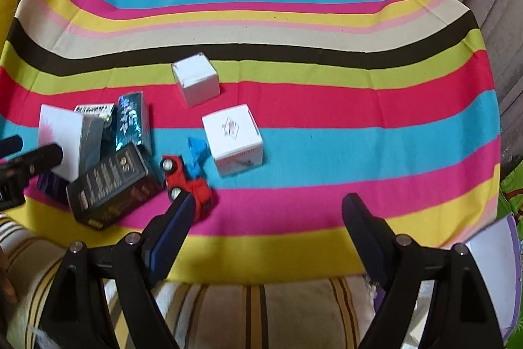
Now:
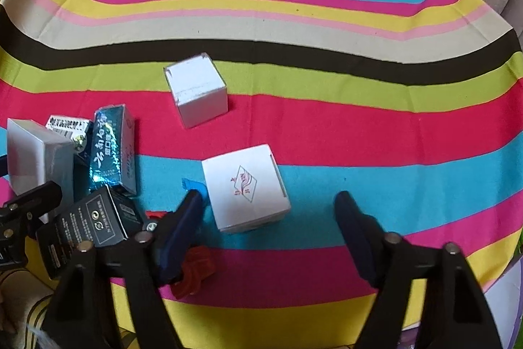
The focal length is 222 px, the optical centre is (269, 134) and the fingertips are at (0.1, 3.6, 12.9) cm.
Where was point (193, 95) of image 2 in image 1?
[194, 80]
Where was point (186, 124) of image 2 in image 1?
[188, 104]
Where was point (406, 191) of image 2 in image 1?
[368, 147]
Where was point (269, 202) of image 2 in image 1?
[248, 138]
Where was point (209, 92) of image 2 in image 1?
[205, 78]
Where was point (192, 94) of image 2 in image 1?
[194, 79]
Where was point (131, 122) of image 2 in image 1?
[146, 105]
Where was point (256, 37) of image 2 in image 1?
[240, 41]
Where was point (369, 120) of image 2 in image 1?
[333, 96]
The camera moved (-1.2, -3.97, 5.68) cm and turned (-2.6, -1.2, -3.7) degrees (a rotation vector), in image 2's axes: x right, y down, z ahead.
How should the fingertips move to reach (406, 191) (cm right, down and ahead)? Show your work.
In image 1: (368, 147)
Lens distortion: too large to triangulate
Depth ≈ 16.5 cm
Right of the camera ≈ 12.1 cm
Down from the camera ≈ 5.1 cm
Offset = (right, down, depth) − fingertips = (12.1, 5.1, 16.5) − (0.1, 3.6, 12.9) = (12.0, 1.5, 3.6) cm
Between the fingers? no
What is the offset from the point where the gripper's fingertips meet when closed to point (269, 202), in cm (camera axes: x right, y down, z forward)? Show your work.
In image 1: (248, 138)
Lens distortion: small
Without the rotation = (248, 138) rotated by (2.6, 1.2, 3.7) degrees = (253, 127)
Parallax in y = 127 − 202 = -75 px
Pixels from centre = 127 − 134 = -7 px
Depth = (focal length × move down − pixels from centre × move ahead) ÷ parallax = (222 × (-3.97) − (-7) × 5.68) ÷ (-75) = (-881.34 − (-39.76)) ÷ (-75) = -841.58 ÷ (-75) = 11.2 cm
Right of the camera ≈ 0.0 cm
Down from the camera ≈ 3.6 cm
Offset = (right, down, depth) − fingertips = (0.0, 3.6, 11.2) − (0.1, 3.6, 12.9) = (-0.1, 0.0, -1.7) cm
Between the fingers? yes
